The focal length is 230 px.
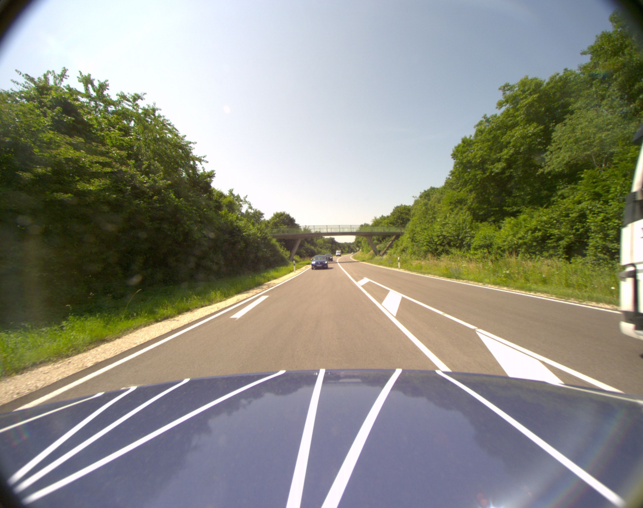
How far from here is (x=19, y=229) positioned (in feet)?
21.4

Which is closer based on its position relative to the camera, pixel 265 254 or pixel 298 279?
pixel 298 279

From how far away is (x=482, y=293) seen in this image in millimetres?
8251

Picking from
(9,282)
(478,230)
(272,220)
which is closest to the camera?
(9,282)

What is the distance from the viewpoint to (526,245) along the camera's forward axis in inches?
535

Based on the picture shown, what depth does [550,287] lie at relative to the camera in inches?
356

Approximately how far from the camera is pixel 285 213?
54.4 m

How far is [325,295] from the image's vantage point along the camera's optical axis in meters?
9.01

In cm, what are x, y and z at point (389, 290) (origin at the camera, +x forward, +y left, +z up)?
(985, -290, -146)

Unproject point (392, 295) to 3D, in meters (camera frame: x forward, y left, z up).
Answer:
(8.70, -2.69, -1.48)

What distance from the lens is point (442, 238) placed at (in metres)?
21.5

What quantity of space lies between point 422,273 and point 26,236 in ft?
61.6

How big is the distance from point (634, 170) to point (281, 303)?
56.4 feet

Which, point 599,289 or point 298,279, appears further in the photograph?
point 298,279

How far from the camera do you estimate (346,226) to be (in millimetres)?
42254

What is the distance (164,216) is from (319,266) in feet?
49.7

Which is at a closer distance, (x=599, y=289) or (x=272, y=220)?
(x=599, y=289)

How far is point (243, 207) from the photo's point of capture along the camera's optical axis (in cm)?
4130

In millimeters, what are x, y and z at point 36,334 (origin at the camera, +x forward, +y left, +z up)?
(4900, 6211, -1695)

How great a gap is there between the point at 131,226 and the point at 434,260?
66.2 feet

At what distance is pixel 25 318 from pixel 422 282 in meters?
14.2

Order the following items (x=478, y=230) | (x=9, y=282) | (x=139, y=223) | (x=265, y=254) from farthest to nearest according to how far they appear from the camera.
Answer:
(x=265, y=254)
(x=478, y=230)
(x=139, y=223)
(x=9, y=282)

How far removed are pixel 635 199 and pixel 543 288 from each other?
601cm
